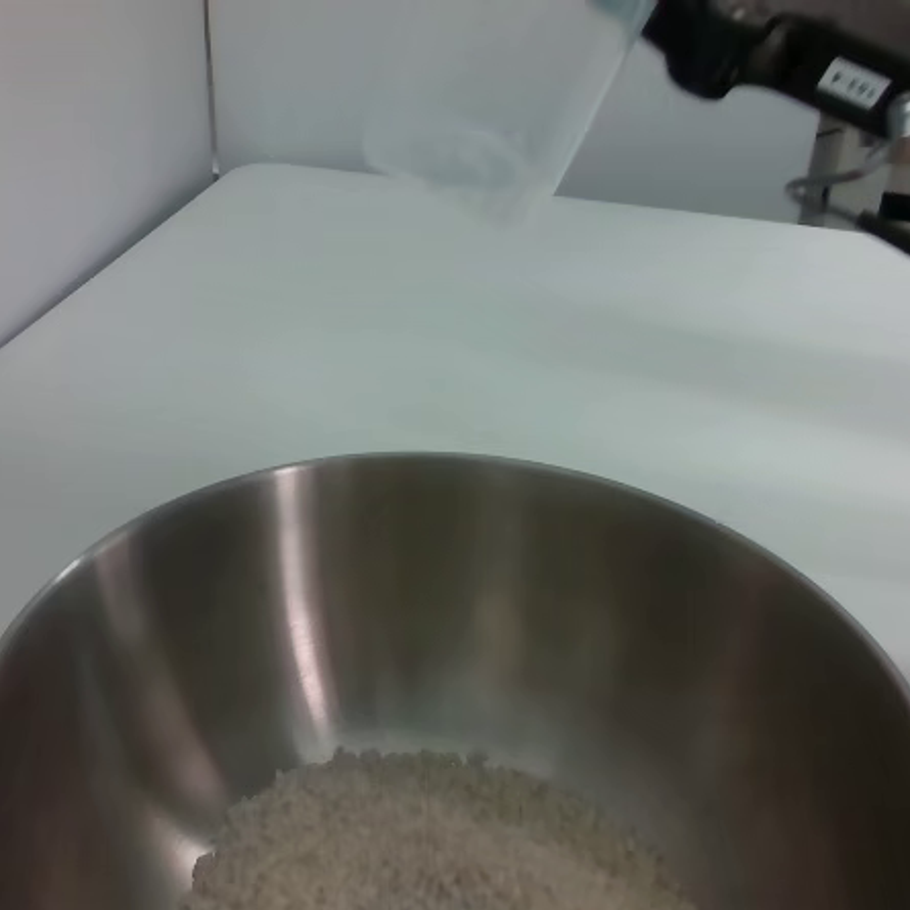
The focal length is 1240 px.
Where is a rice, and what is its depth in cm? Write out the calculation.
Position in the image: (436, 870)
Edge pixels: (199, 869), (661, 869)
Size in pixels = 661 - 199 = 462 px
Actual size: about 13.1 cm
Distance from the camera = focal length * actual size / size in pixels = 1240 * 13.1 / 462 = 35.2 cm
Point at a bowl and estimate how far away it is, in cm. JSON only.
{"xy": [344, 594], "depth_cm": 39.7}
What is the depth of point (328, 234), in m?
0.744
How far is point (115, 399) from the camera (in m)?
0.586
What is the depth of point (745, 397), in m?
0.575
